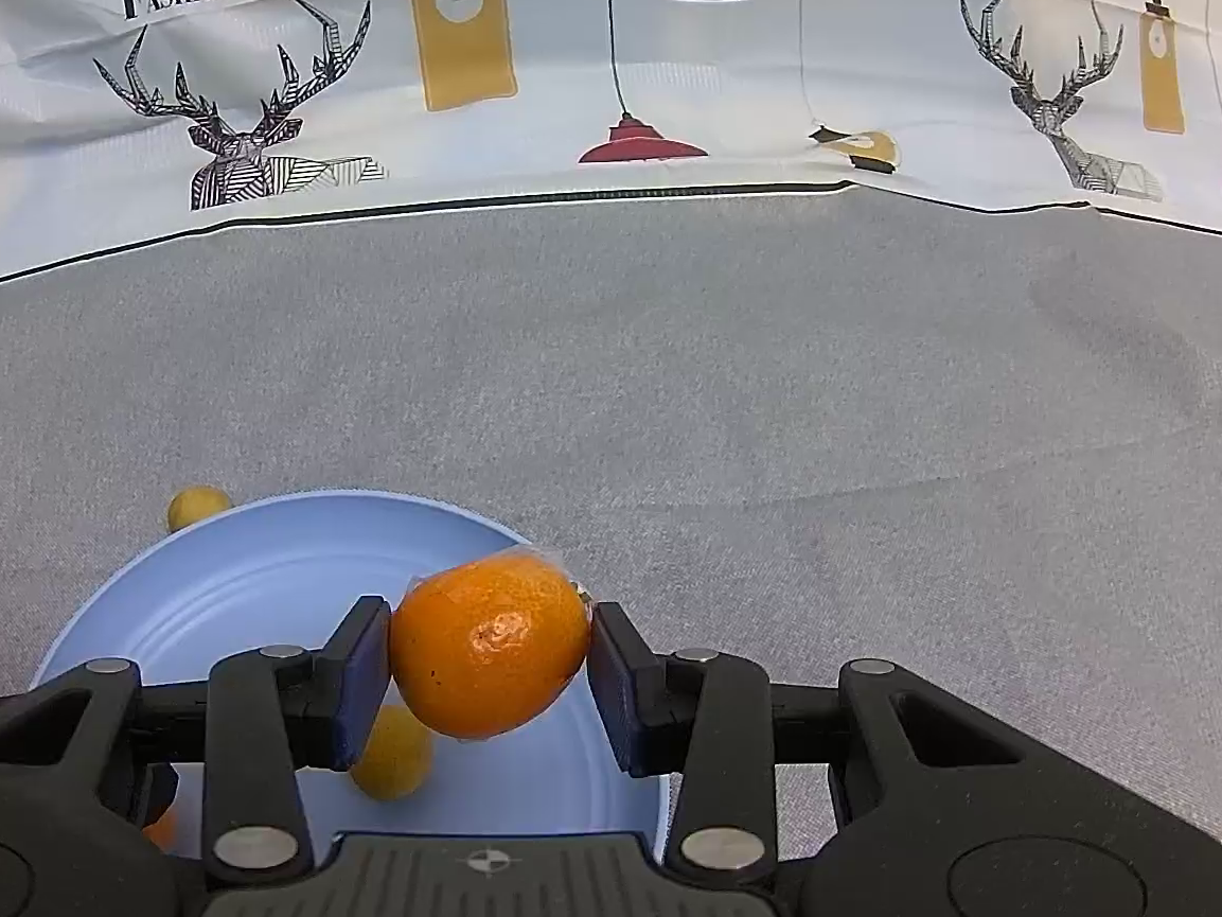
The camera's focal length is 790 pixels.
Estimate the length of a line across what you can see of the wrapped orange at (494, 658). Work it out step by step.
Physical span ≈ 3.0 cm
Endpoints: (463, 565), (518, 726)
Span in pixels = √((518 − 463)² + (726 − 565)²) = 170 px
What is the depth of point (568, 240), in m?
0.402
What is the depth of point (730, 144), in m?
0.469
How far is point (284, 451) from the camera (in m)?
0.320
